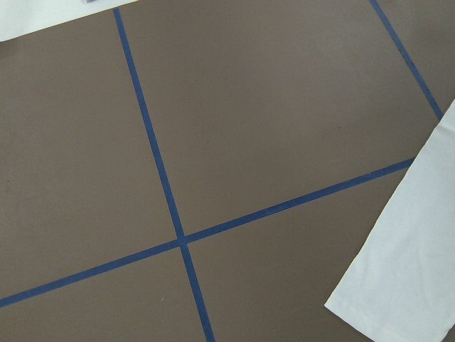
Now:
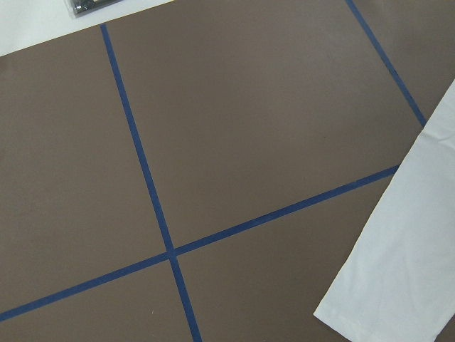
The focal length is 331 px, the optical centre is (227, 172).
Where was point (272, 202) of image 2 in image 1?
[285, 192]
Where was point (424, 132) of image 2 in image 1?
[441, 126]
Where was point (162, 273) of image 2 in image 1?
[172, 261]
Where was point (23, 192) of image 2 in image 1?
[33, 175]
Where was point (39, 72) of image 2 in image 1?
[51, 55]
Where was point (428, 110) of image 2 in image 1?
[445, 103]
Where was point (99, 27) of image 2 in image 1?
[112, 11]
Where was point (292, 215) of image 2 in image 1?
[305, 206]
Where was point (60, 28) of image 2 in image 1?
[71, 12]
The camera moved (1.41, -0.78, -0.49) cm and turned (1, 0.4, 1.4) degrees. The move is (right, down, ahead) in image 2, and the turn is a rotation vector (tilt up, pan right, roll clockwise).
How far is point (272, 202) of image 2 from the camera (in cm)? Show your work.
Match in image 1: (285, 192)
Lens distortion: small
With the camera's turn undone = (285, 192) rotated by (-1, -0.4, -1.4) degrees = (283, 196)
Parallax in x = 283 - 272 = 11 px
Pixels from centre = 283 - 227 = 56 px
Depth = (focal length · move right - pixels from centre · move ahead) / parallax = (331 · 1.41 - 56 · (-0.49)) / 11 = (466.71 - (-27.44)) / 11 = 494.15 / 11 = 44.9 cm
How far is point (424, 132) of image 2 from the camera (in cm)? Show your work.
Match in image 1: (441, 126)
Lens distortion: small
With the camera's turn undone = (441, 126) rotated by (-1, -0.4, -1.4) degrees = (436, 127)
Parallax in x = 436 - 424 = 12 px
Pixels from centre = 436 - 227 = 209 px
Depth = (focal length · move right - pixels from centre · move ahead) / parallax = (331 · 1.41 - 209 · (-0.49)) / 12 = (466.71 - (-102.41)) / 12 = 569.12 / 12 = 47.4 cm
